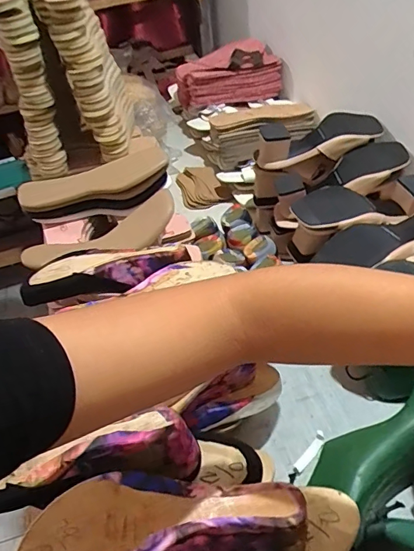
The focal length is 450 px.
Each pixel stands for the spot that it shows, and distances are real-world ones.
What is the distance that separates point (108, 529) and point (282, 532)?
0.13 m

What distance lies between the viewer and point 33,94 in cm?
74.7

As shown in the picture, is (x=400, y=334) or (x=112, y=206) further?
(x=112, y=206)

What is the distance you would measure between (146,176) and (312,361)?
0.46 meters

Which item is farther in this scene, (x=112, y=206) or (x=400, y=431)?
(x=112, y=206)

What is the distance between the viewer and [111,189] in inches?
27.44

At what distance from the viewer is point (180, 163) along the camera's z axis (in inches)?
46.65

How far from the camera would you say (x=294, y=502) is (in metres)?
0.35

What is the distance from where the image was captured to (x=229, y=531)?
1.134 feet

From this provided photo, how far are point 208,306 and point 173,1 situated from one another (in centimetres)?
170.9

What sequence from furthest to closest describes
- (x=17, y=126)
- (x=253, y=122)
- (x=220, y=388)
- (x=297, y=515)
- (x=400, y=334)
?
(x=17, y=126), (x=253, y=122), (x=220, y=388), (x=297, y=515), (x=400, y=334)

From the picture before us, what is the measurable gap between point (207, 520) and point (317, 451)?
0.979 feet

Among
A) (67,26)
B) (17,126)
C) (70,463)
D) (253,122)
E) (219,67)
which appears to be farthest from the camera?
(17,126)

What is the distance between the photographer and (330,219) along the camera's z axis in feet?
2.31

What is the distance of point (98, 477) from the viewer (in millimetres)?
364

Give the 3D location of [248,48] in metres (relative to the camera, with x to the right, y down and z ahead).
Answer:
(0.114, -0.629, 1.234)

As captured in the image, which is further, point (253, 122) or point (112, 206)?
point (253, 122)

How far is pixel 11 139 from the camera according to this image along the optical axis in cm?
171.1

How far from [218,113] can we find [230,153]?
0.17 meters

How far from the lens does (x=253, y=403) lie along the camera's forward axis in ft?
1.78

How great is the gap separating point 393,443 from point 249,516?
26.7cm

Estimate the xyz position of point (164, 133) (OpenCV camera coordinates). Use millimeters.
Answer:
(-111, -370, 1159)

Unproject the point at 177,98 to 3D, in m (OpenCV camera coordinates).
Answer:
(-0.093, -0.554, 1.393)
